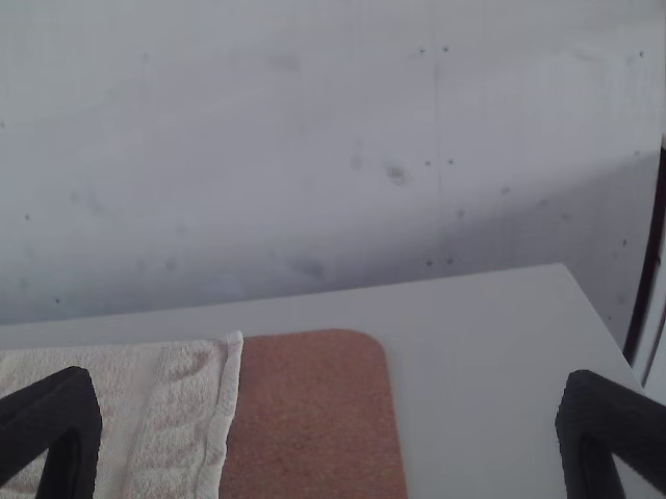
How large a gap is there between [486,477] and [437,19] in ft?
1.94

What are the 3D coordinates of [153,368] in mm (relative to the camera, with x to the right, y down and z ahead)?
(-145, 82, 417)

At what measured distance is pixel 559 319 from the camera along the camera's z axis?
453 millimetres

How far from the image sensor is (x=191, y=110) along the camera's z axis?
28.47 inches

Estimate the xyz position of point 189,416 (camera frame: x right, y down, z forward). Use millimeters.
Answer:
(-104, 106, 371)

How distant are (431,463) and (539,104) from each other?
0.60m

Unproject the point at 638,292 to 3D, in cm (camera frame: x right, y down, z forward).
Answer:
(57.0, 5.8, 96.0)

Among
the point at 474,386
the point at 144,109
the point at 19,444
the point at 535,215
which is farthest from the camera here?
the point at 535,215

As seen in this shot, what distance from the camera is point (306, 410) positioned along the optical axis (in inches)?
15.21

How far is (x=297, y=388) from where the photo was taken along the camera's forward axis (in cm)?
40.7

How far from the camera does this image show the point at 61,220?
769mm

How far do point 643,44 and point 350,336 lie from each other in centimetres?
67.4

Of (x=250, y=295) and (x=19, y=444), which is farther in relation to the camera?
(x=250, y=295)

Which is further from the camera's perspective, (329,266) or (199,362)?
(329,266)

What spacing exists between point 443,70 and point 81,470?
28.87 inches

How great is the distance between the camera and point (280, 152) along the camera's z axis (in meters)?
0.77

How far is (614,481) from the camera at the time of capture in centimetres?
8.4

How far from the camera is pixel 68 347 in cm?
44.5

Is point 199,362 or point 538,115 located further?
point 538,115

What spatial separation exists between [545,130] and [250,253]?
18.76 inches

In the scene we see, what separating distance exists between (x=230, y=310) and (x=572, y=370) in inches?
11.91

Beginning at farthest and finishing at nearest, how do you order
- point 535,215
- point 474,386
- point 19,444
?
point 535,215 → point 474,386 → point 19,444

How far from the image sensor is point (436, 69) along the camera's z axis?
72.9 cm
